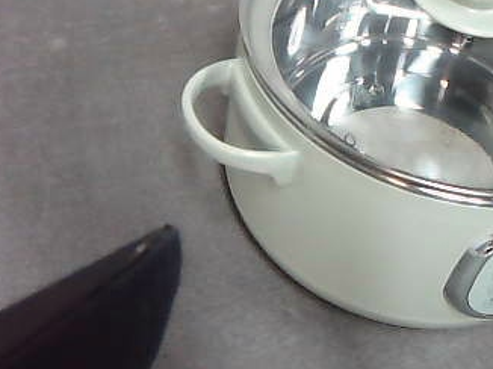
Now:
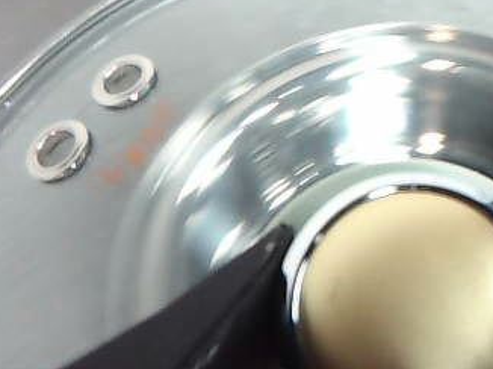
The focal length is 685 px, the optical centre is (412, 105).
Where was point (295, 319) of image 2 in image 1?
moved
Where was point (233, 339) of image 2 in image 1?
on the gripper
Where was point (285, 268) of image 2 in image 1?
moved
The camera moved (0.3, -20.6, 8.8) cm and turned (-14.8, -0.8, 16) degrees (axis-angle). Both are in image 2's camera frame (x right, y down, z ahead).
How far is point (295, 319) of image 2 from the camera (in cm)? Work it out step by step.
In image 1: it moved, so can't triangulate
Depth by eye ≈ 10.4 cm
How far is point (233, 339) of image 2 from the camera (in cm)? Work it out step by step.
In image 1: it moves with the camera, so can't triangulate
Depth by eye ≈ 9.3 cm
